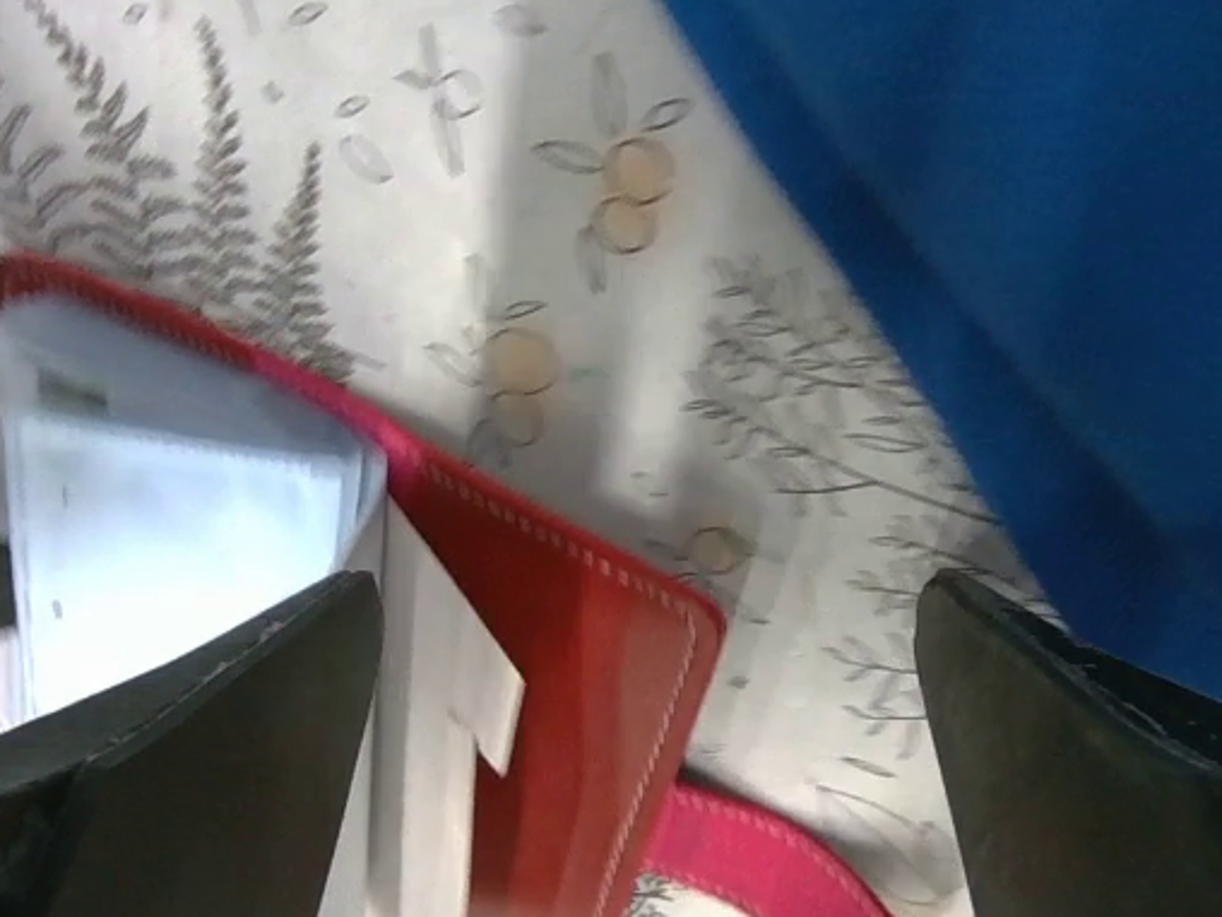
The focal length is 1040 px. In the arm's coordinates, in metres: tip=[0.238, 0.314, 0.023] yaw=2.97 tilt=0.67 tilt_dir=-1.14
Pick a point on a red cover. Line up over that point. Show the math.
Red cover: at (607, 634)
Going straight down, the gripper lands at: (695, 545)
Gap right in the image ≈ -0.013 m
Gap up in the image ≈ -0.017 m
Image right, in the arm's axes = (cos(yaw), sin(yaw)) = (cos(2.97), sin(2.97)) = (-0.985, 0.171)
Image up, in the arm's axes = (-sin(yaw), cos(yaw)) = (-0.171, -0.985)
Move = gap right × image right + gap up × image up = -0.013 × (-0.985, 0.171) + (-0.017) × (-0.171, -0.985) = (0.016, 0.015) m
Target = tip + move = (0.238, 0.314) + (0.016, 0.015) = (0.254, 0.329) m
Distance to move = √(0.016² + 0.015²) = 0.022 m
Lined up before moving (within 0.02 m)? 0.022 ≥ 0.02, so no
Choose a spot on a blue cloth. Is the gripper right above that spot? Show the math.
Blue cloth: at (1203, 135)
Going straight down, the gripper lands at: (695, 545)
Gap right in the image ≈ 0.063 m
Gap up in the image ≈ 0.064 m
Image right, in the arm's axes = (cos(yaw), sin(yaw)) = (cos(2.97), sin(2.97)) = (-0.985, 0.171)
Image up, in the arm's axes = (-sin(yaw), cos(yaw)) = (-0.171, -0.985)
Move = gap right × image right + gap up × image up = 0.063 × (-0.985, 0.171) + 0.064 × (-0.171, -0.985) = (-0.073, -0.052) m
Target = tip + move = (0.238, 0.314) + (-0.073, -0.052) = (0.165, 0.262) m
Distance to move = √((-0.073)² + (-0.052)²) = 0.090 m
Lined up (within 0.02 m)? 0.090 ≥ 0.02, so no
